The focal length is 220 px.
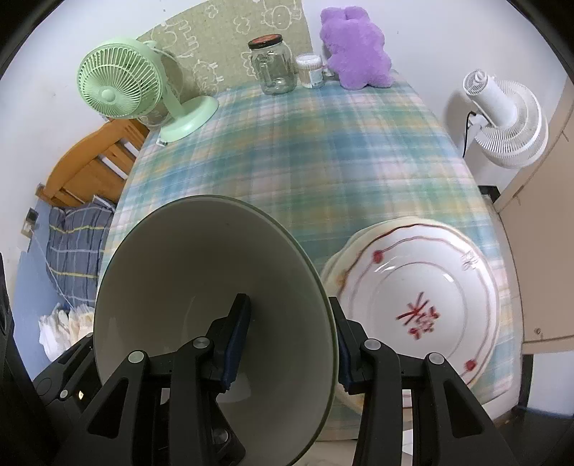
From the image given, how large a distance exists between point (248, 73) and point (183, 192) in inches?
14.95

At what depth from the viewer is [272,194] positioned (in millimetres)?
309

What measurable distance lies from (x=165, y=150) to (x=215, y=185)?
0.229 meters

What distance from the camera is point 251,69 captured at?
0.436m

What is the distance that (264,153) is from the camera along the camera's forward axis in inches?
13.59

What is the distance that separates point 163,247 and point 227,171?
10.78 inches

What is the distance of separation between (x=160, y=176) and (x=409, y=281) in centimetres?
47.4

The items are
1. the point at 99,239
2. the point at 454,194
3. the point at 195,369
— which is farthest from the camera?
the point at 99,239

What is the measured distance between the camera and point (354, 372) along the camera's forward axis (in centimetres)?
6.5

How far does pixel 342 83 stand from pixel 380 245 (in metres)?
0.392

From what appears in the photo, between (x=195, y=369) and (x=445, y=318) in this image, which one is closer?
(x=195, y=369)

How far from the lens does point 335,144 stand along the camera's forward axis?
0.320 m

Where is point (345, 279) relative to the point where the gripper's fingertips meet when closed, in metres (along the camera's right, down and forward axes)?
(0.053, -0.005, 0.066)

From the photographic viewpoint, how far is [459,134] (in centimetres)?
56.4

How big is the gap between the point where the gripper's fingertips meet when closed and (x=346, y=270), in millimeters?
95

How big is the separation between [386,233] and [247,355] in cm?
16.4

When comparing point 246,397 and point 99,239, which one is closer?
point 246,397

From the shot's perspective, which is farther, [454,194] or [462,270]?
[454,194]

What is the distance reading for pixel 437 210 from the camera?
24.5 centimetres

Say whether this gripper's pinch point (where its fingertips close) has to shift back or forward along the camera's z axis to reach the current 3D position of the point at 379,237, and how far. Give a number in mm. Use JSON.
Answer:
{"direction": "forward", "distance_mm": 71}

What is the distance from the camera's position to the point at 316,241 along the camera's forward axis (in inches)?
10.59

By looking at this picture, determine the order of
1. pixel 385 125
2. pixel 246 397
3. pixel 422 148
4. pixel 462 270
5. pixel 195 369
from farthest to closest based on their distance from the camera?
pixel 385 125, pixel 422 148, pixel 462 270, pixel 246 397, pixel 195 369

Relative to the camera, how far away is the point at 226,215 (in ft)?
0.295

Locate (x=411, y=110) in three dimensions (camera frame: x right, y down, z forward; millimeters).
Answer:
(244, -263, 320)

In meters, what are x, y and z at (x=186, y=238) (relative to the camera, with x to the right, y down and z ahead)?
(-0.051, -0.003, 0.106)

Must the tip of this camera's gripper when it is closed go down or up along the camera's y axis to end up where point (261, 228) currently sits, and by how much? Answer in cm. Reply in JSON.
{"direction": "up", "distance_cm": 4.3}

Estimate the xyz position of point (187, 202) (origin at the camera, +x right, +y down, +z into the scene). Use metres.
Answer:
(-0.044, -0.019, 0.091)
